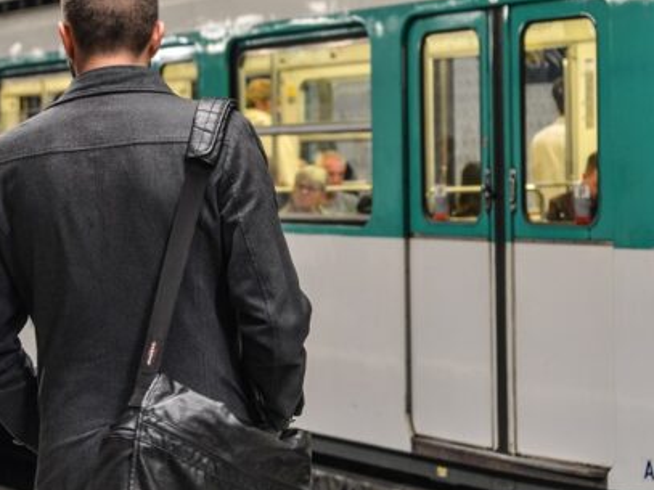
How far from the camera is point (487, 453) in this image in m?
7.20

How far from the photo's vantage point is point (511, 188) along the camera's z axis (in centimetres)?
703

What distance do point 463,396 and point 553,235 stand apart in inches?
36.0

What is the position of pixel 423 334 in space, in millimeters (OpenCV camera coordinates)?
(429, 400, 7586)

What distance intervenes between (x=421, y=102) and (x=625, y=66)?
1301mm

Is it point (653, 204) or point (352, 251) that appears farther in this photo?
point (352, 251)

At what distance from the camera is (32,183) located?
340cm

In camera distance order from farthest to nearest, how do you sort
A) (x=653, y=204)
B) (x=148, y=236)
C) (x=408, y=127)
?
1. (x=408, y=127)
2. (x=653, y=204)
3. (x=148, y=236)

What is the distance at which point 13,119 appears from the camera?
11.5 metres

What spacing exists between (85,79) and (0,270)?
432 mm

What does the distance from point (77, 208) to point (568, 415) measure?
3.79m

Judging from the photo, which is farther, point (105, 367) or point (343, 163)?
point (343, 163)

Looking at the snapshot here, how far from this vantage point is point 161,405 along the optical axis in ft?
10.7

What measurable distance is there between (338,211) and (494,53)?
139 cm

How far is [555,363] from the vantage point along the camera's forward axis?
686cm

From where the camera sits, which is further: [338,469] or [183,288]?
[338,469]

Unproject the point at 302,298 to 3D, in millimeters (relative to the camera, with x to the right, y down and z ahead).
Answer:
(-49, 107, 3444)

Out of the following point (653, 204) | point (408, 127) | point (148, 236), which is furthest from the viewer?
point (408, 127)

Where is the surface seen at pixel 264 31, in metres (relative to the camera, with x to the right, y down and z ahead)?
(-0.31, -1.07, 8.54)

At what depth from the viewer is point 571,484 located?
680 centimetres

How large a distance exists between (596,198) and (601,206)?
7cm

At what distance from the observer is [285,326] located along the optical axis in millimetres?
3377

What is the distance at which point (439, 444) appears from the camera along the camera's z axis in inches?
294
